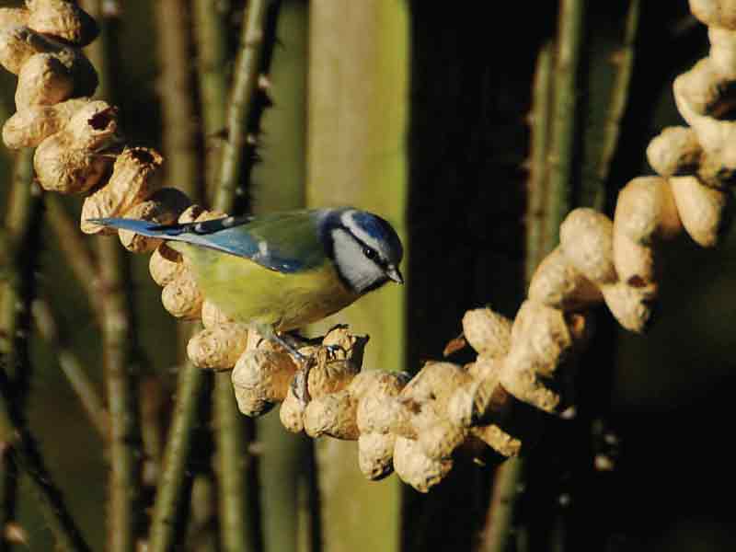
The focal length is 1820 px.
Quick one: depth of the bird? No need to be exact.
roughly 0.63 m
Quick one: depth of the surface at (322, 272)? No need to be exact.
roughly 0.64 m
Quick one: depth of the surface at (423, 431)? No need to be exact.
roughly 0.47 m
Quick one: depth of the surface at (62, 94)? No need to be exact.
roughly 0.55 m
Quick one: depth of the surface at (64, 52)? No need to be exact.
roughly 0.55 m
